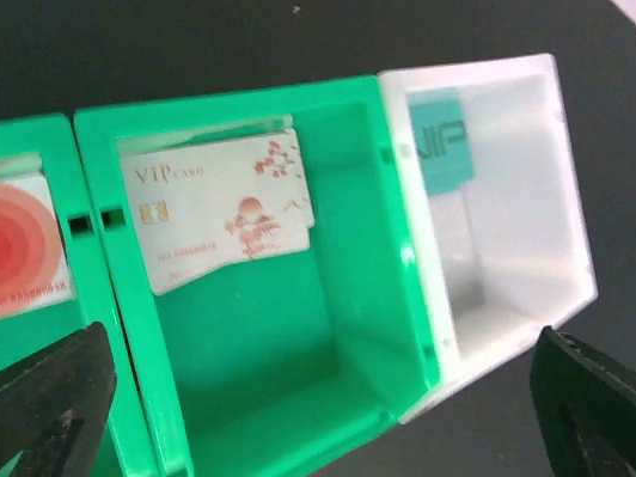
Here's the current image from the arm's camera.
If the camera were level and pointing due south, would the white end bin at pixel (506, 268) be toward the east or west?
West
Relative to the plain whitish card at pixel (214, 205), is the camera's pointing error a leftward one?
No
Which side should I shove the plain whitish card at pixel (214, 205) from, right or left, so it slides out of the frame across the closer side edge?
Right
